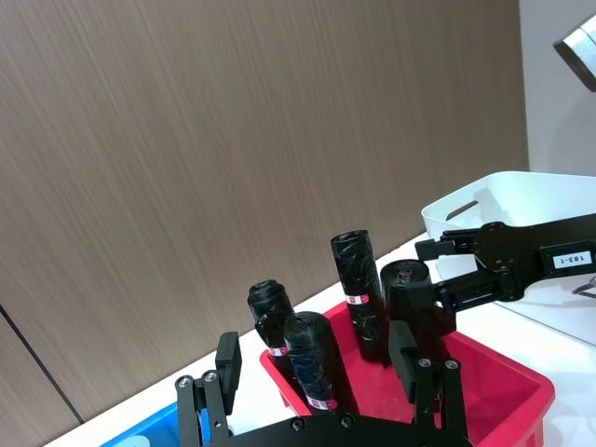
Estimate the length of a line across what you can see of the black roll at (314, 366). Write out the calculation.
Real size ≈ 4.0 cm
Edges: (295, 373), (341, 358)
Size in the image = √((341 - 295)² + (373 - 358)²) = 48 px
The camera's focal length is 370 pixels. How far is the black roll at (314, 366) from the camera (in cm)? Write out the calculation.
Depth = focal length × real size / size in the image = 370 × 4.0 / 48 = 30.8 cm
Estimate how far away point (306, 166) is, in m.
0.59
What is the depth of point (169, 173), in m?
0.50
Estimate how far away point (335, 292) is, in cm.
63.0
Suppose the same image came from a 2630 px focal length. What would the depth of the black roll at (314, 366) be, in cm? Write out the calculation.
Depth = focal length × real size / size in the image = 2630 × 4.0 / 48 = 219.2 cm
